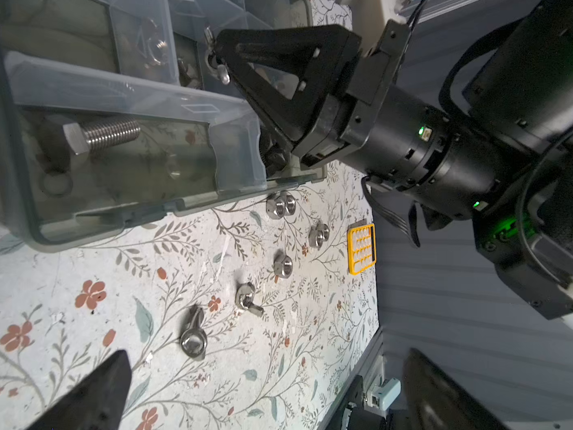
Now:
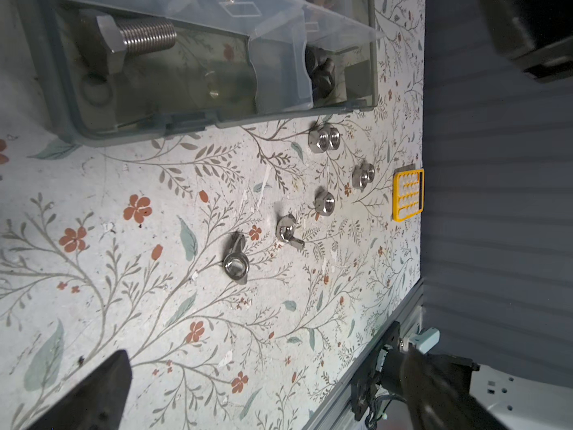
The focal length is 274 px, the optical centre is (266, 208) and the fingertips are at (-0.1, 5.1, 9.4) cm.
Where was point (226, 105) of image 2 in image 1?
[187, 186]
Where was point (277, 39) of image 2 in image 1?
[235, 124]
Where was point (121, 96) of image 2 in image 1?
[81, 185]
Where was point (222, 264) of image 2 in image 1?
[179, 341]
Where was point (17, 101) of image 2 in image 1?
out of view
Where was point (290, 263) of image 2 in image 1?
[250, 330]
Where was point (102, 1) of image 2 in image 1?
[70, 105]
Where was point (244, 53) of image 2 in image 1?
[204, 136]
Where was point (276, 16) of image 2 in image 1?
[233, 111]
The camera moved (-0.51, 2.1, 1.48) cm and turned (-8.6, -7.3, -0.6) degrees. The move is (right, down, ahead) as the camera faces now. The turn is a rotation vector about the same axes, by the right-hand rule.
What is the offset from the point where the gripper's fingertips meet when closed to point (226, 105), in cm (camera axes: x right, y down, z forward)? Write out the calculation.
Same point in image 1: (187, 186)
Lens distortion: small, but non-square pixels can throw off triangulation
Estimated depth ≈ 21.2 cm
Right of the camera ≈ -3.0 cm
Down from the camera ≈ -7.4 cm
Offset = (right, down, depth) - fingertips = (-3.0, -7.4, 21.2) - (-0.1, 5.1, 9.4) = (-2.9, -12.5, 11.8) cm
Is that point where the fingertips would close? no
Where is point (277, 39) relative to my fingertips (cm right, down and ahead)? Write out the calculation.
Same point in image 1: (235, 124)
Lens distortion: small, but non-square pixels can throw off triangulation
Estimated depth ≈ 20.0 cm
Right of the camera ≈ 0.8 cm
Down from the camera ≈ -11.5 cm
Offset = (right, down, depth) - fingertips = (0.8, -11.5, 20.0) - (-0.1, 5.1, 9.4) = (0.9, -16.6, 10.6) cm
Is that point where the fingertips would close? no
